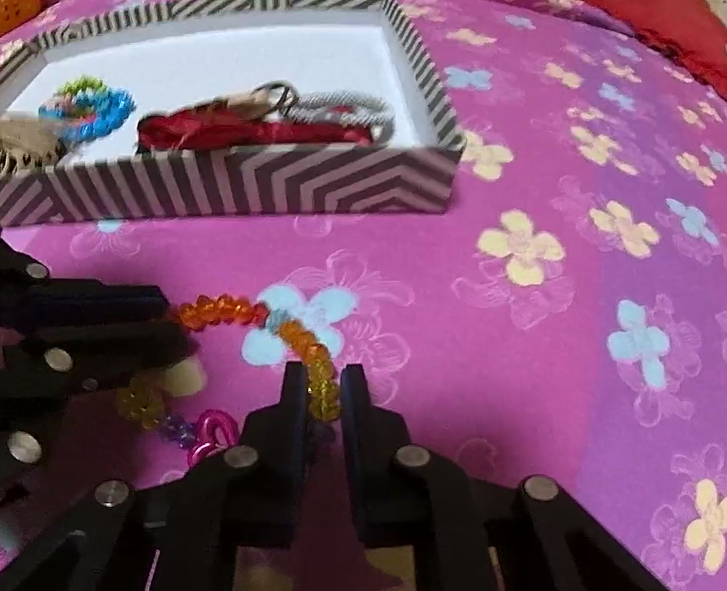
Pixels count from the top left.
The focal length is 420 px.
Input: Who's farther from the camera here, the point at (412, 410) or the point at (298, 193)?
Output: The point at (298, 193) is the farther one.
Input: Give me the range from the camera to the point at (211, 288). Measure in centimeters.
Output: It's about 15.2cm away.
Input: How far into the scene is the point at (123, 505), counting from the camera in centimeters?
Output: The camera is 5.9cm from the point at (123, 505).
Input: What's the distance to the point at (318, 239) from the camera position in centimeters?
Output: 17.0cm.
Input: Work out how far the point at (613, 434) is from the camera's viewpoint. Measure in centimeters.
Output: The camera is 13.0cm from the point at (613, 434).
